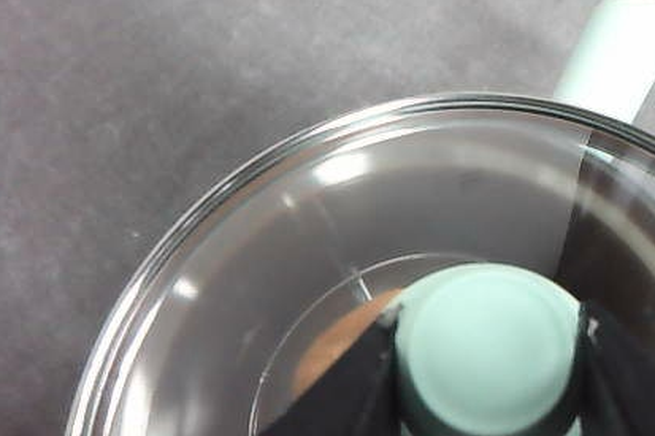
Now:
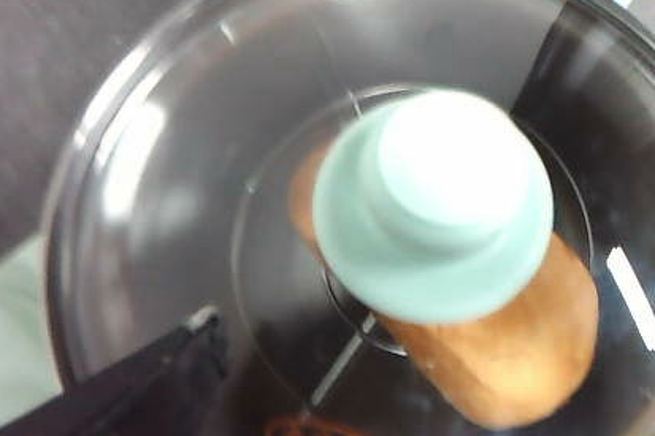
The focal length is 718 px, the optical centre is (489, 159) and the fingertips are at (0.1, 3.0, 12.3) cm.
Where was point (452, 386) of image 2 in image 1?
out of view
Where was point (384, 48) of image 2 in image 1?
[398, 215]
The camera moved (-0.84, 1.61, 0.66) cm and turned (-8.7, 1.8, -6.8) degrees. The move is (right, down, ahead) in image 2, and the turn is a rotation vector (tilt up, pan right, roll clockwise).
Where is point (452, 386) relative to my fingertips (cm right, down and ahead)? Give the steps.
In image 1: out of view, so can't triangulate
Depth ≈ 17.1 cm
Right of the camera = (x - centre x) · depth / focal length = (452 - 489) · 17.1 / 718 = -0.9 cm
Down from the camera = (y - centre y) · depth / focal length = (386 - 159) · 17.1 / 718 = 5.4 cm
From the fingertips = (right, down, depth) - fingertips = (-0.9, 5.4, 17.1) - (0.1, 3.0, 12.3) = (-1.0, 2.4, 4.8) cm
Between the fingers? no
